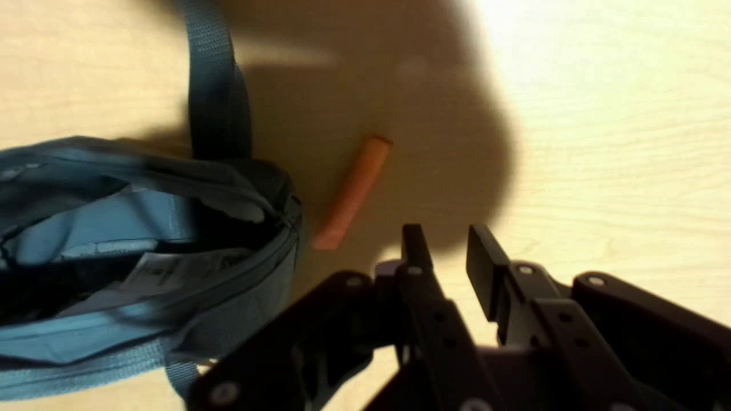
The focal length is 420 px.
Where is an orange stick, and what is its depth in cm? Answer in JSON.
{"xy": [377, 147], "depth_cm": 30.8}
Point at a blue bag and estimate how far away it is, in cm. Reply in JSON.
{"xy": [151, 238], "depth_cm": 30.6}
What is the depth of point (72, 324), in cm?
19.1
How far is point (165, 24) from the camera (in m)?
0.273
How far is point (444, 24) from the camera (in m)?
0.285
